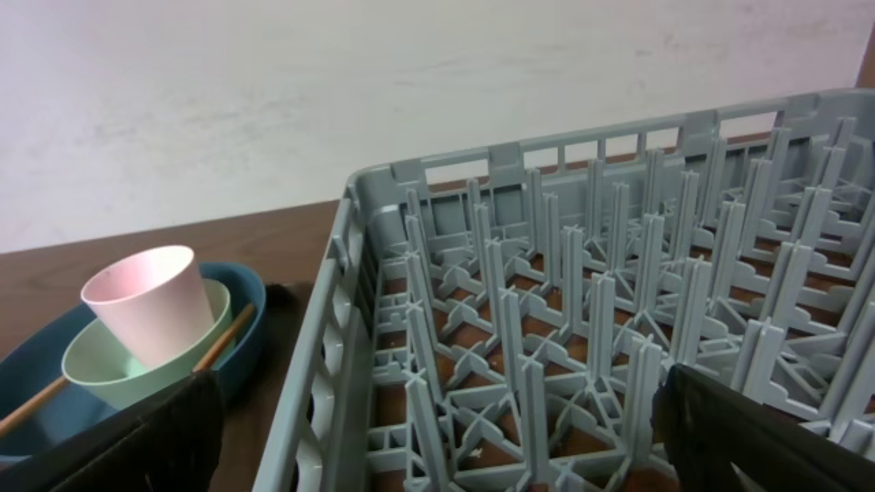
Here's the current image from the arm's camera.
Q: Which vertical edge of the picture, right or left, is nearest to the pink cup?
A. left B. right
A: A. left
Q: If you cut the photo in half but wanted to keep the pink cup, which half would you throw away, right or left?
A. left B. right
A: B. right
